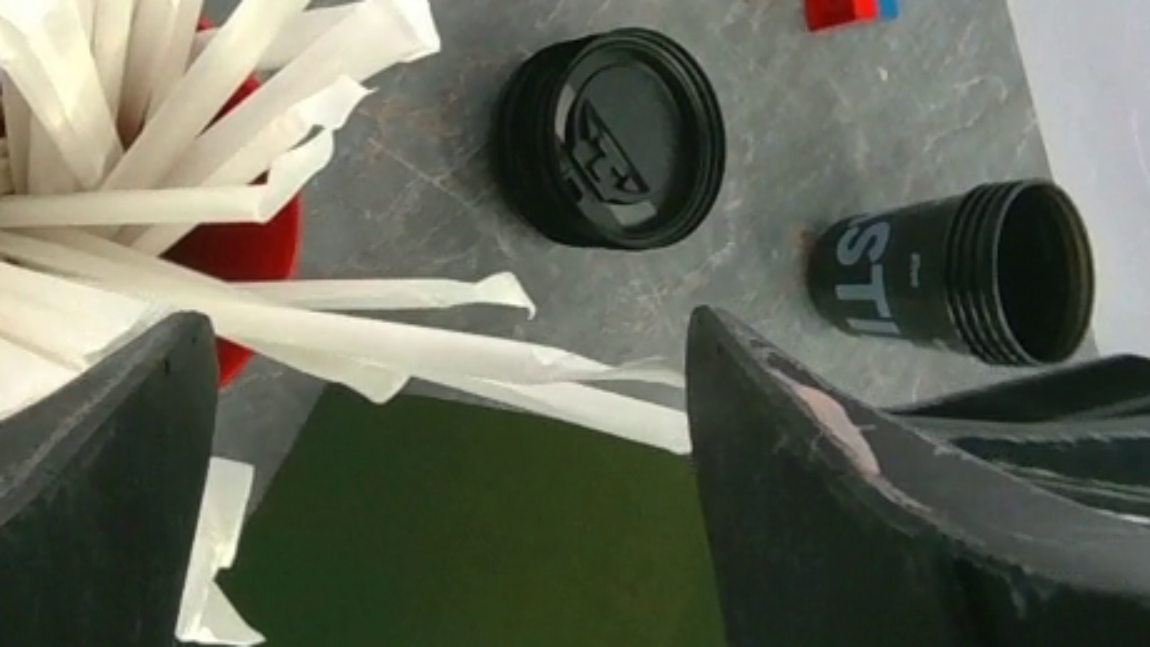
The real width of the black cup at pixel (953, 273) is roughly 0.07 meters.
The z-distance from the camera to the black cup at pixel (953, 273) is 0.50 meters.
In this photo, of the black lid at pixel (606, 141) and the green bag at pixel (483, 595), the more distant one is the black lid.
